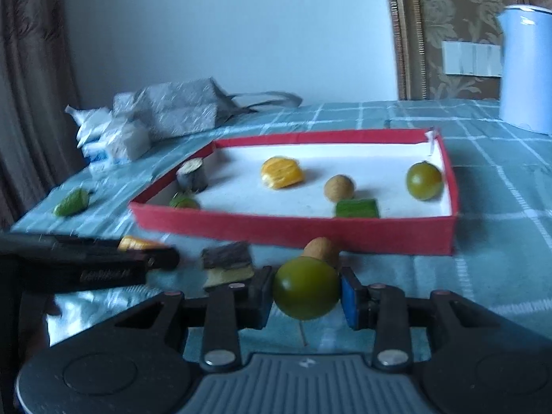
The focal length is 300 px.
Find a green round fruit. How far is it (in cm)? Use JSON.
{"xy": [307, 287], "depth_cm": 11.9}
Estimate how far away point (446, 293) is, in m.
0.083
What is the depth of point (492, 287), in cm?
16.5
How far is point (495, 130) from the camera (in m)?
0.416
